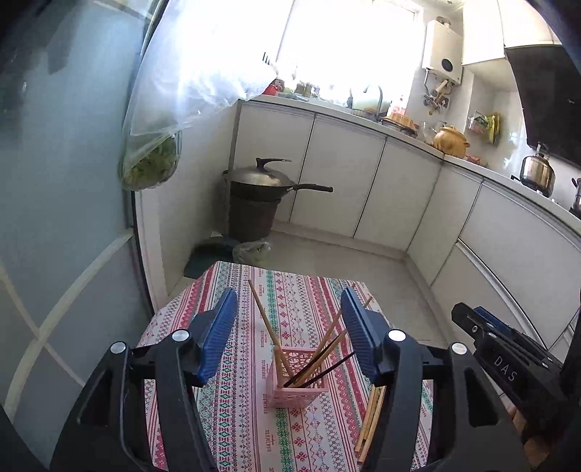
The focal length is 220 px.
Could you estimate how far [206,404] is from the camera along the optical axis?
27.3 centimetres

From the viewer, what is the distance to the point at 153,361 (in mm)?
63

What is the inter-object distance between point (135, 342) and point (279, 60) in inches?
77.40

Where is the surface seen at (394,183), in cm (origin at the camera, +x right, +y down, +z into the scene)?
(60.6, -31.4, 117.5)

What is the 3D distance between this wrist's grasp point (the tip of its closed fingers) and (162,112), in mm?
242

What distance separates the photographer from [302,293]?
57.3 cm

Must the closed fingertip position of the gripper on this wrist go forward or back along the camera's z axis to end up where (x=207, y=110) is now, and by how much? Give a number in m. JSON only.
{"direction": "forward", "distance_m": 0.092}

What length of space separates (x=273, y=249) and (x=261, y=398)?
0.938 m

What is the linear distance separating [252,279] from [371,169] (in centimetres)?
93.2

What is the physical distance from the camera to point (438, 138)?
3.379 ft

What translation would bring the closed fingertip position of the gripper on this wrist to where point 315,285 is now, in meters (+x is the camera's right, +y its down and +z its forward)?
(0.070, 0.098, 0.478)

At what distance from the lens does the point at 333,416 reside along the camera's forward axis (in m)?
0.295

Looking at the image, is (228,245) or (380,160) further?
(380,160)

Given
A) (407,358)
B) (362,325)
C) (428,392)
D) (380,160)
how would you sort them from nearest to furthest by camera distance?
(407,358), (362,325), (428,392), (380,160)

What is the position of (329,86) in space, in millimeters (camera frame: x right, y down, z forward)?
(309, -1167, 1436)

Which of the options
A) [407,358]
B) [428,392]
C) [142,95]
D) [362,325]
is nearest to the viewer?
[407,358]

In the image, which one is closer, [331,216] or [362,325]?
[362,325]

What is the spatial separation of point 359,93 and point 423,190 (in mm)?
766

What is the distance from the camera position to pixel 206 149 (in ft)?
2.700

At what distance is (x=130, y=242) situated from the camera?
1.107 feet

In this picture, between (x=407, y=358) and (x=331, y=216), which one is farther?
(x=331, y=216)

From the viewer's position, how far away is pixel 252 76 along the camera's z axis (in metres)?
0.231

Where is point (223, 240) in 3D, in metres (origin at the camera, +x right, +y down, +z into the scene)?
(-0.313, 0.017, 1.016)

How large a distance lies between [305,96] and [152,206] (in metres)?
1.553

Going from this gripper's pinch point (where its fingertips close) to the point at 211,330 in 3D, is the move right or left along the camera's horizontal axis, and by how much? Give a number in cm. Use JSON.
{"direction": "left", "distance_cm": 3.3}

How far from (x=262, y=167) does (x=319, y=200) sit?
1.341 feet

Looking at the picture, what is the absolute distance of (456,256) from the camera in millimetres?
870
